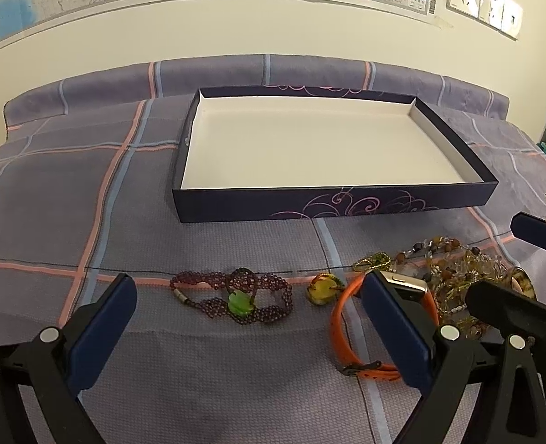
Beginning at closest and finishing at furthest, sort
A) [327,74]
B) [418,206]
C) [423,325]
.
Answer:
1. [423,325]
2. [418,206]
3. [327,74]

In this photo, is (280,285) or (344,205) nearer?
(280,285)

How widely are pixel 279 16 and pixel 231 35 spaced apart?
0.078 metres

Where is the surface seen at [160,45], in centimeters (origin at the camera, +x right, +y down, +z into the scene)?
(-16.2, -25.8, 32.7)

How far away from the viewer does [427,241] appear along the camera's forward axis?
19.8 centimetres

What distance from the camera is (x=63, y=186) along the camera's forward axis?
205 millimetres

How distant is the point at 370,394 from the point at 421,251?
0.369 ft

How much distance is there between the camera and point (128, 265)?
0.543ft

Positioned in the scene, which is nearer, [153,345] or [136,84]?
[153,345]

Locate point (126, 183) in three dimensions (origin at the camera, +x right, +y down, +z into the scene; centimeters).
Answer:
(-12.5, -3.1, 21.6)

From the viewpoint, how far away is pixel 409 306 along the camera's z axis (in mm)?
83

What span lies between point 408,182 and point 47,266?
312mm

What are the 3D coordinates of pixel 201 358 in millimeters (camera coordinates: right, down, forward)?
(-36, 73, 132)

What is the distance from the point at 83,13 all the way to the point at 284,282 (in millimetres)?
453

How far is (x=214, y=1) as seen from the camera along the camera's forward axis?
29.6cm

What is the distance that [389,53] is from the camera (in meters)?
0.381

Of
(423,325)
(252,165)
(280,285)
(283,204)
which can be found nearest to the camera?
(423,325)

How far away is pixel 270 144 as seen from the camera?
0.880 ft

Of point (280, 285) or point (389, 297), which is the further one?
point (280, 285)

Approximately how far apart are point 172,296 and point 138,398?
6.5 centimetres

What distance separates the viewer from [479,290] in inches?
3.68

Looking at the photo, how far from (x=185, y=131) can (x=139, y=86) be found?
0.657 ft

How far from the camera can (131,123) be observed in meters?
0.282
